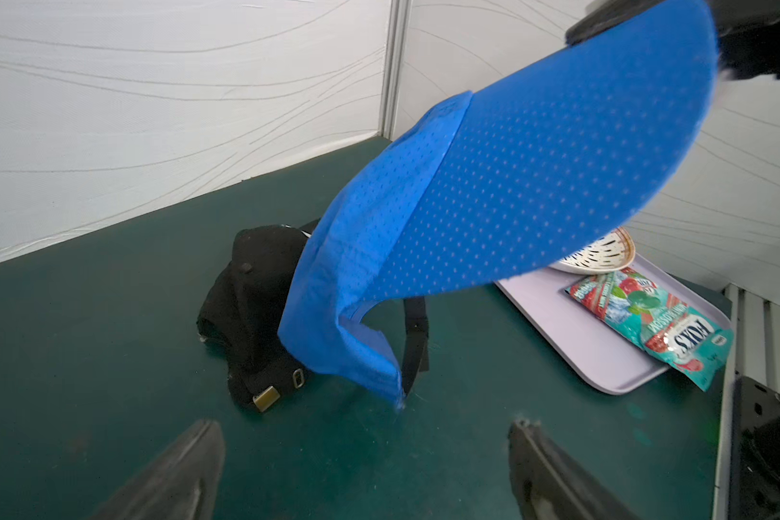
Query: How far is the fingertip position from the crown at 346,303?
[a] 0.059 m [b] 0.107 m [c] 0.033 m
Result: [a]
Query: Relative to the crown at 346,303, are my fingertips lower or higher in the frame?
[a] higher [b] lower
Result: [b]
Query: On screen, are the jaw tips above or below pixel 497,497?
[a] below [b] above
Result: [b]
